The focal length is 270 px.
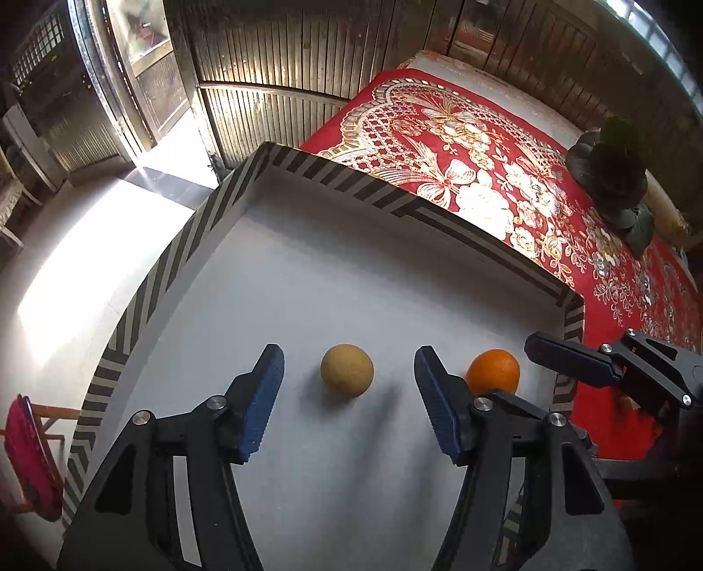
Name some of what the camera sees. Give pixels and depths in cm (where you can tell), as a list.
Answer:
- small tan round fruit [347,371]: 11.2 cm
- dark green leafy plant [611,171]

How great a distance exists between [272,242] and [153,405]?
0.396ft

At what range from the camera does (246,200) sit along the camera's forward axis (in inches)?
6.13

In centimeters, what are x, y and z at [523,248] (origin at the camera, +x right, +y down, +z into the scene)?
(13.4, -2.9, 17.3)

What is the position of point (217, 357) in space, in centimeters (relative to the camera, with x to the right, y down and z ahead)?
(-6.9, 3.7, 12.8)

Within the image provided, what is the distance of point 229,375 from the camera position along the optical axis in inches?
4.93

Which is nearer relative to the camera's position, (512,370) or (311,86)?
(512,370)

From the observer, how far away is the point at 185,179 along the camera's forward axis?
1183 millimetres

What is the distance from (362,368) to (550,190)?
256mm

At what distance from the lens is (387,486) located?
0.110 metres

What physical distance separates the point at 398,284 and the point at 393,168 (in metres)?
0.095

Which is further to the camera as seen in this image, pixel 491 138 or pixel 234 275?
pixel 491 138

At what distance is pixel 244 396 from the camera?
0.261 ft

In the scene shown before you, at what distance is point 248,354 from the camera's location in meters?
0.131

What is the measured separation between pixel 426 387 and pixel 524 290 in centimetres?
9.9

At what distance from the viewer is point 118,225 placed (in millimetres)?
1041

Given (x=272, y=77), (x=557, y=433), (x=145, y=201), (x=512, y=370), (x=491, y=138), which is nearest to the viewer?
(x=557, y=433)

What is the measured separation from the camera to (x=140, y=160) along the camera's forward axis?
122.0 cm
